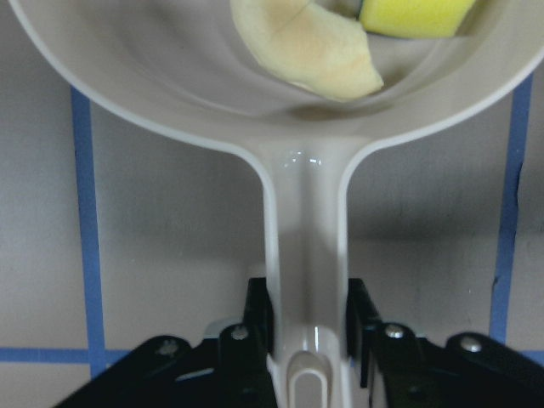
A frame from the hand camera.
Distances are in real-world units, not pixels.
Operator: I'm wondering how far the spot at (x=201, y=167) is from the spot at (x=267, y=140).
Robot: 8.2 cm.
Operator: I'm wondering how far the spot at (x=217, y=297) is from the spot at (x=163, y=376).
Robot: 13.7 cm.
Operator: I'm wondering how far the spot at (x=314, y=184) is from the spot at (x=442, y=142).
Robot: 10.9 cm.
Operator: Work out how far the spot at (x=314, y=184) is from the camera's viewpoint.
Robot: 14.7 cm.
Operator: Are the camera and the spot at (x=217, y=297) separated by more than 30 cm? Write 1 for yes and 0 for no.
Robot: 0
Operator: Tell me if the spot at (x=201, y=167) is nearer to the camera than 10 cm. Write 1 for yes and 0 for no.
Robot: 0
